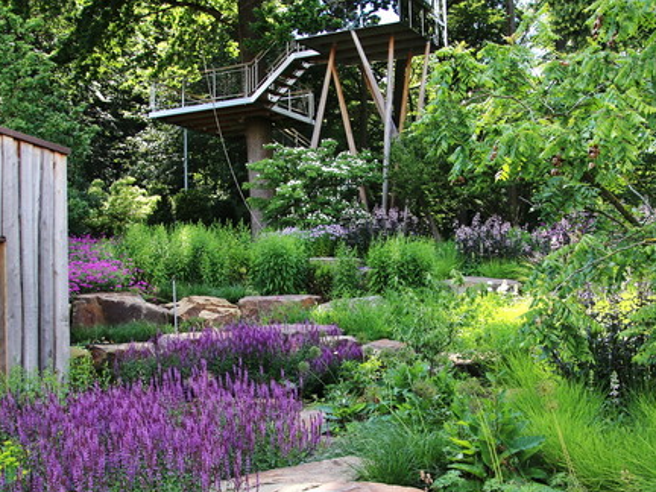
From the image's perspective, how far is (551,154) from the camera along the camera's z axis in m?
3.78

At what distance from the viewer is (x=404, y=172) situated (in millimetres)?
16689

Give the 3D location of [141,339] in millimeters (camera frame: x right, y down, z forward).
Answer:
(-2196, 1102, 9336)

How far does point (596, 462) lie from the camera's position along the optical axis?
367cm

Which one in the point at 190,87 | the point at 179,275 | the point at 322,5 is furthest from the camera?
the point at 190,87

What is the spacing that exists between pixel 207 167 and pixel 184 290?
1758 cm

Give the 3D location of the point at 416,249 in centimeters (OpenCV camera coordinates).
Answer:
(132, 6, 1197)

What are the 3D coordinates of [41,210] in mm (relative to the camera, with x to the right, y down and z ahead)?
(-2350, -293, 6497)

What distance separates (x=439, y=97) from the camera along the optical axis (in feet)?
14.7

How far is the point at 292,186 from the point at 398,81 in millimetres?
11974

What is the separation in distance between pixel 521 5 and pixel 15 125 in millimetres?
23115

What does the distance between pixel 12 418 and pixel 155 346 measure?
2.32 m

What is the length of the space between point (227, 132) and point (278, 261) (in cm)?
1306

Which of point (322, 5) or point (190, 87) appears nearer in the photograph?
point (322, 5)

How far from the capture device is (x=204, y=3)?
22.1 metres

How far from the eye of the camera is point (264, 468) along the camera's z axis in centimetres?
422

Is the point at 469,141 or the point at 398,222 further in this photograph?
the point at 398,222

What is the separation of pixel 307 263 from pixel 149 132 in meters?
19.6

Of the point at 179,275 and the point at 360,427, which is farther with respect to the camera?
the point at 179,275

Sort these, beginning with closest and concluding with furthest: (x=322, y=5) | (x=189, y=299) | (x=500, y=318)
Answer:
(x=500, y=318)
(x=189, y=299)
(x=322, y=5)

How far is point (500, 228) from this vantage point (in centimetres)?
1420

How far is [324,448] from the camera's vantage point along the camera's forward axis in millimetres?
4552

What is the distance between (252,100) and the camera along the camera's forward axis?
20485 millimetres
